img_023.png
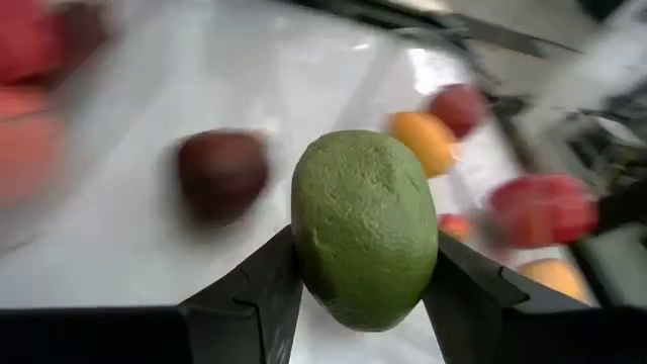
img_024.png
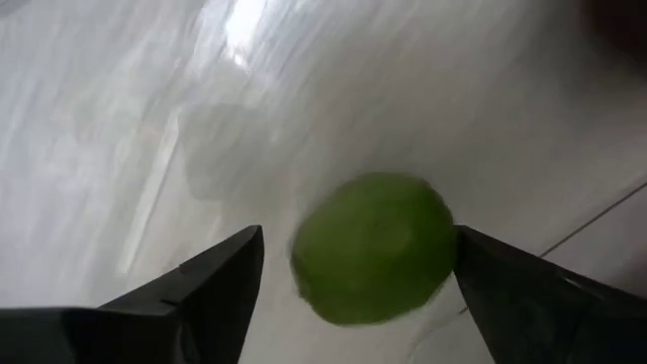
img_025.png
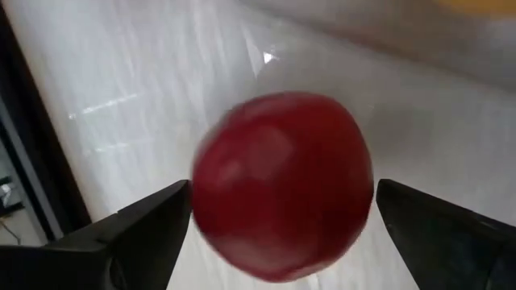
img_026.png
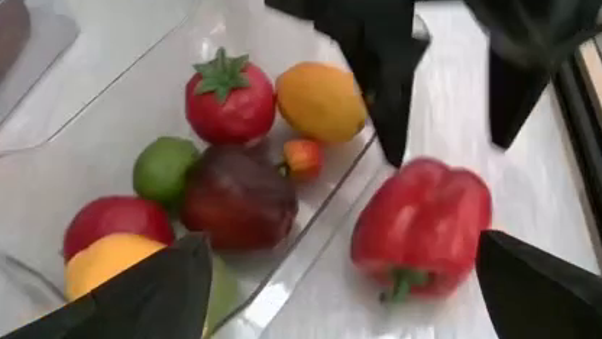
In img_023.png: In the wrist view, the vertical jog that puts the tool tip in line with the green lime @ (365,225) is 0.020 m up.
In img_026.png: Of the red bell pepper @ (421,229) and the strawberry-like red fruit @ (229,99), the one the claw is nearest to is the red bell pepper.
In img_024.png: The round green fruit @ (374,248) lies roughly 0.007 m from the fingertips.
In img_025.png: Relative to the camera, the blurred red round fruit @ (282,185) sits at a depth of 0.085 m.
